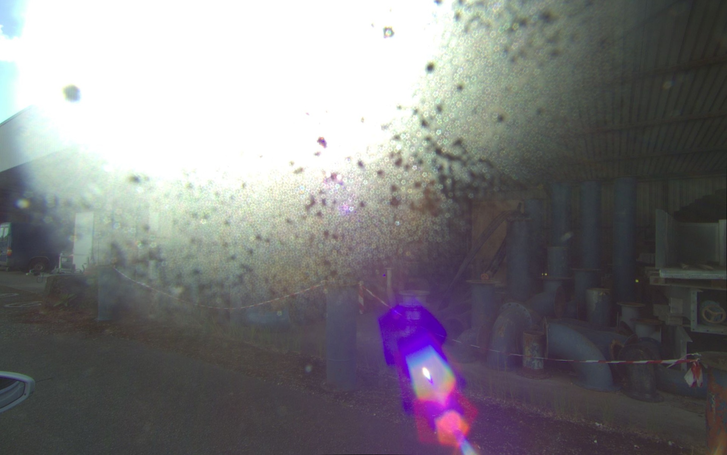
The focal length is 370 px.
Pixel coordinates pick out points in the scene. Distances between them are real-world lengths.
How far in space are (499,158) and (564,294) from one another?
914 cm

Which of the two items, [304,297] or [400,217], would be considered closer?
[304,297]

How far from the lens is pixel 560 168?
14.3 m

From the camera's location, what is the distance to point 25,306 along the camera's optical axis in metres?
8.25

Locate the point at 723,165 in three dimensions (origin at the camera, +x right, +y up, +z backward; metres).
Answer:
(12.47, 2.29, -12.89)

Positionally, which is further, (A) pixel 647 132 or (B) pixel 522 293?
(A) pixel 647 132

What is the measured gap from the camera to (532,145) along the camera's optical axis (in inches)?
450

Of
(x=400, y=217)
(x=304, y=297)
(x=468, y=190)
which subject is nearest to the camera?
(x=304, y=297)

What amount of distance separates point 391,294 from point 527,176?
10.3 meters

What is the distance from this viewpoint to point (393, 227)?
68.3ft

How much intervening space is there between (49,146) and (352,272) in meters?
9.89

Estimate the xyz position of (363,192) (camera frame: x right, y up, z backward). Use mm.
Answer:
(-21, 2259, -20739)

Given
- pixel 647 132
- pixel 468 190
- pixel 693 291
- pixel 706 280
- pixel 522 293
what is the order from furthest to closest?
pixel 468 190 → pixel 647 132 → pixel 522 293 → pixel 693 291 → pixel 706 280

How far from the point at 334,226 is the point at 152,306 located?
10.1 metres

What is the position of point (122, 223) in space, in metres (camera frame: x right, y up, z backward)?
(-5.73, 0.25, -8.80)

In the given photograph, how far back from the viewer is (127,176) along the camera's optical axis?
8881 millimetres

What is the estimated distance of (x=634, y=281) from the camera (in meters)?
5.92

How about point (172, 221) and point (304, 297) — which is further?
point (172, 221)

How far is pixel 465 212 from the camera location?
18574mm

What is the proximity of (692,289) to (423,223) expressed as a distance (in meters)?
15.9

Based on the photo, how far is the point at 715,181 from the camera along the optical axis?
1345cm

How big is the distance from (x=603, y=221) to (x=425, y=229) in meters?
13.4

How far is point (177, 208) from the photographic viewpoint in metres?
10.8
